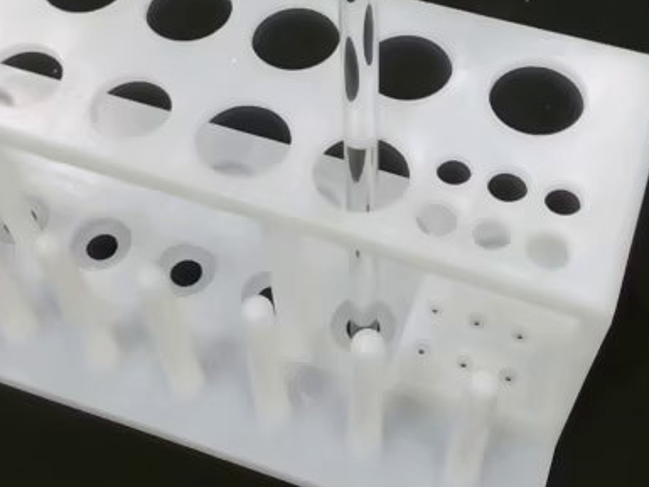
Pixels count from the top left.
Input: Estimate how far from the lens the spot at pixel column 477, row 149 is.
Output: Roughly 23.0 cm.
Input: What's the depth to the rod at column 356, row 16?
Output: Roughly 19.4 cm.
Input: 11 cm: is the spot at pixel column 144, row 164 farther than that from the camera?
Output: Yes.
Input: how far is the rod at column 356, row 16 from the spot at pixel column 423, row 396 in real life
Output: Roughly 12.4 cm.
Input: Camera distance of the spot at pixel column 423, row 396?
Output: Roughly 28.2 cm.
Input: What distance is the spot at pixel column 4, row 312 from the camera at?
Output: Roughly 28.8 cm.
